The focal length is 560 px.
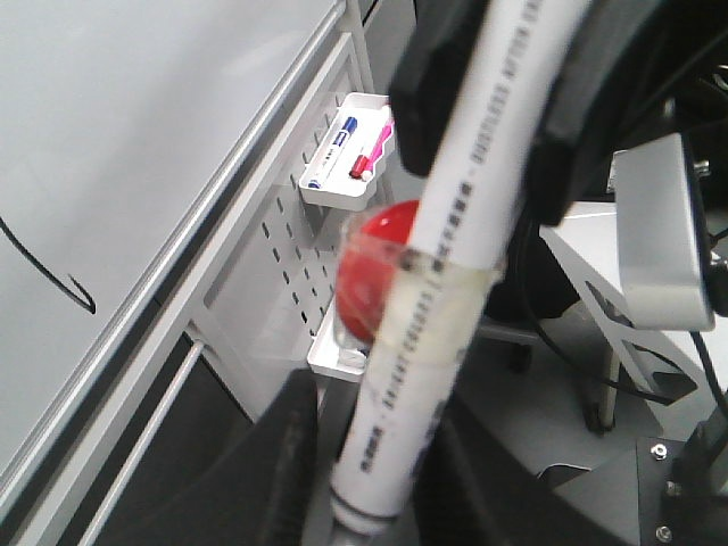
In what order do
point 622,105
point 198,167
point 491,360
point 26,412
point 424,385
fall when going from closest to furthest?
point 622,105 < point 424,385 < point 26,412 < point 198,167 < point 491,360

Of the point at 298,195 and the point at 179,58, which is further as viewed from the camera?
the point at 298,195

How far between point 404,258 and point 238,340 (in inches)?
20.06

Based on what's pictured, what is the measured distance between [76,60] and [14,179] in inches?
3.29

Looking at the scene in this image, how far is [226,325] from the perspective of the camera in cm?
55.6

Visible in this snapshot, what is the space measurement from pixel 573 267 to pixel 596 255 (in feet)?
0.104

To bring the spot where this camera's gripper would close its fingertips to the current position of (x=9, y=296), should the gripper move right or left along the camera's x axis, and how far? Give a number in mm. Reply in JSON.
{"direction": "left", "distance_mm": 204}

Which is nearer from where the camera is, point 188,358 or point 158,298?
point 158,298

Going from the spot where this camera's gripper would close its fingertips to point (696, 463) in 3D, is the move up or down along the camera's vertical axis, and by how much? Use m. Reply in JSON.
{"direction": "down", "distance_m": 0.085}

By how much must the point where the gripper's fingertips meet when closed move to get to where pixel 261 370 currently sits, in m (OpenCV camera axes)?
(-0.116, 0.102, 0.517)

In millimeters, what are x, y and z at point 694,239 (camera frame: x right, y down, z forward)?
(95, -3, 164)

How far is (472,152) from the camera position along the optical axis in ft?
0.247

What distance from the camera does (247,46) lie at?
20.41 inches

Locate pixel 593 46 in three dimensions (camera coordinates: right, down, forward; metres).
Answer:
(0.028, -0.025, 0.070)

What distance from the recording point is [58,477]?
15.22 inches

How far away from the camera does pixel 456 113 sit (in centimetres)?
7.7

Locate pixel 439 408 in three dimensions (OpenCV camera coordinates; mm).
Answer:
(12, 26, 91)

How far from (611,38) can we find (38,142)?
1.123 ft

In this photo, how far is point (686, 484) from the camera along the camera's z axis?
0.329 metres

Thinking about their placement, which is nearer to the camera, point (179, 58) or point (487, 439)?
point (487, 439)

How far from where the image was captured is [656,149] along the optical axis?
18.5 centimetres

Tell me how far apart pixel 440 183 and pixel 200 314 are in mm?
445

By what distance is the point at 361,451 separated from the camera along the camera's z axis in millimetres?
100

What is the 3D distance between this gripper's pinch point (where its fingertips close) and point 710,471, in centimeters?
27.0

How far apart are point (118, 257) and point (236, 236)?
149mm

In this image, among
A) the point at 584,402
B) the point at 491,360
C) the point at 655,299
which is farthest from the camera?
the point at 491,360

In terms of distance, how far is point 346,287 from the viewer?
10.4cm
